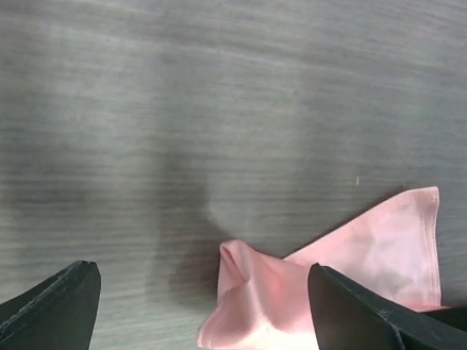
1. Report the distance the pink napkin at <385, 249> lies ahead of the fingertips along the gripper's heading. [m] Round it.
roughly 0.06 m
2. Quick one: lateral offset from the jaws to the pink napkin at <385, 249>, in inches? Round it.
right: 4 in
